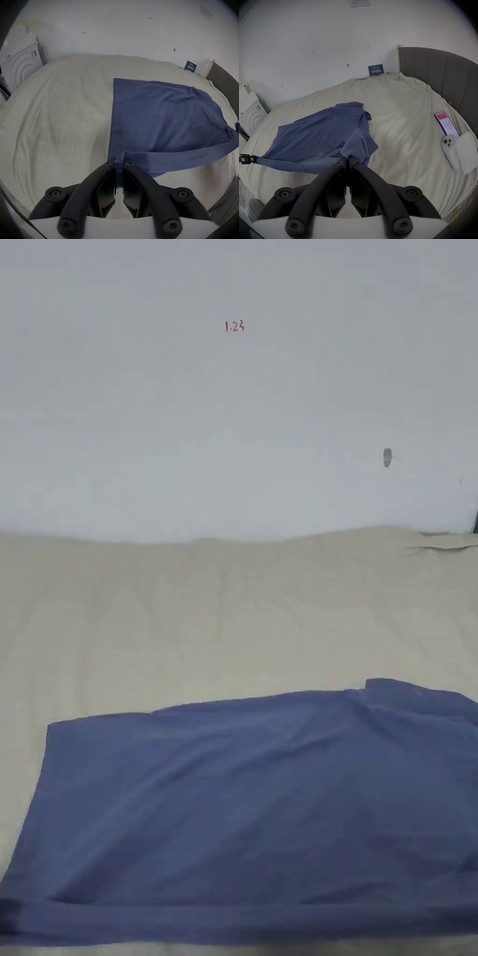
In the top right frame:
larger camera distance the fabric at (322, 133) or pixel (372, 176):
the fabric at (322, 133)
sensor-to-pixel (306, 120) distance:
40 centimeters
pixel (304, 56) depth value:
72 centimeters
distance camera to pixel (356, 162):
9 centimeters
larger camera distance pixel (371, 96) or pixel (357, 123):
pixel (371, 96)
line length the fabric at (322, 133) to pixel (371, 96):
36 centimeters
